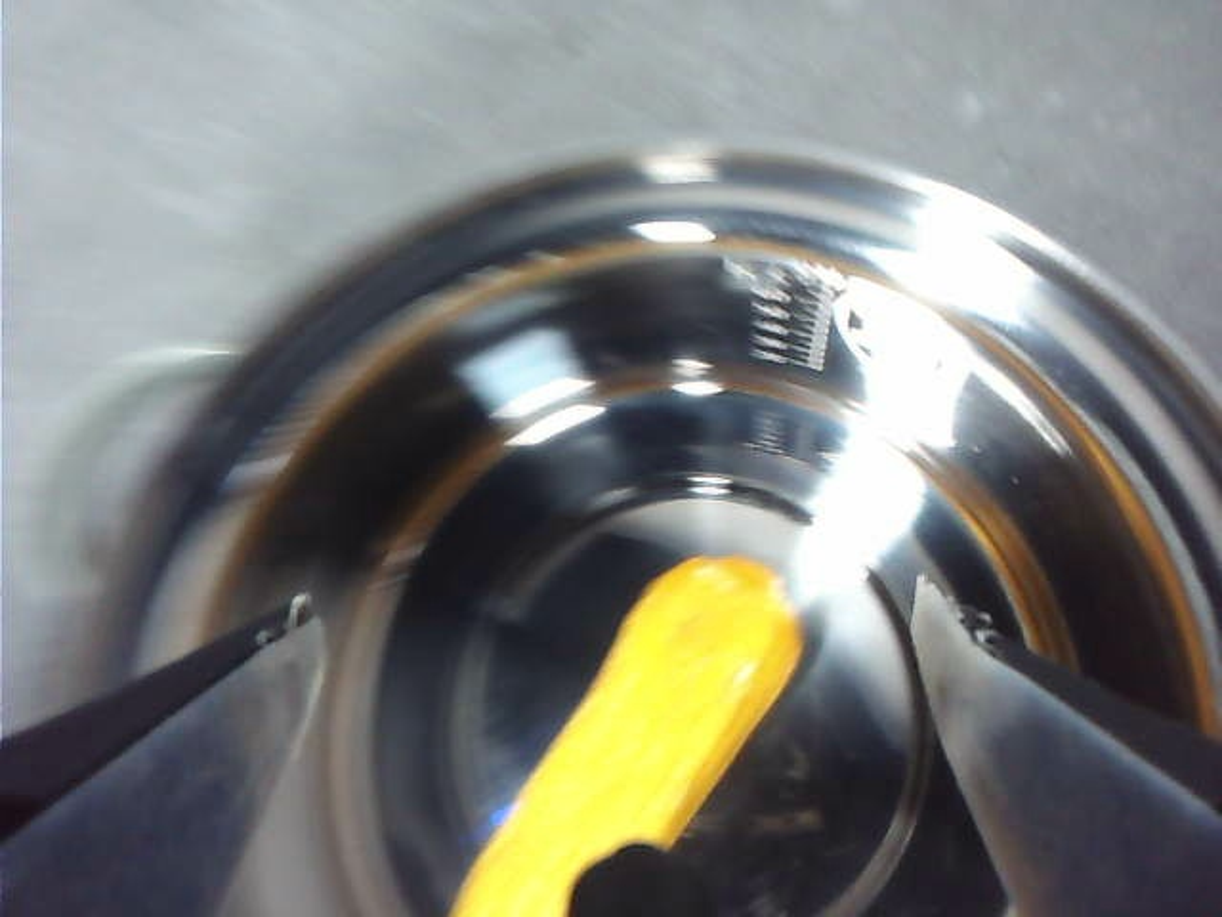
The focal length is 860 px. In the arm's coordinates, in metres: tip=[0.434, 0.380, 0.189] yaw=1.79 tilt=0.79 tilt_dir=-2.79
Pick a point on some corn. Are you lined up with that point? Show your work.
Corn: at (640, 736)
Spot straight below the gripper: (662, 691)
Error right in the image ≈ -0.005 m
Error up in the image ≈ -0.009 m
Image right, in the arm's axes = (cos(yaw), sin(yaw)) = (cos(1.79), sin(1.79)) = (-0.217, 0.976)
Image up, in the arm's axes = (-sin(yaw), cos(yaw)) = (-0.976, -0.217)
Move = error right · image right + error up · image up = -0.005 · (-0.217, 0.976) + (-0.009) · (-0.976, -0.217) = (0.010, -0.003) m
Target = tip + move = (0.434, 0.380) + (0.010, -0.003) = (0.444, 0.377) m
Length of the move = √(0.010² + (-0.003)²) = 0.010 m
Lined up (within 0.02 m)? 0.010 < 0.02, so yes
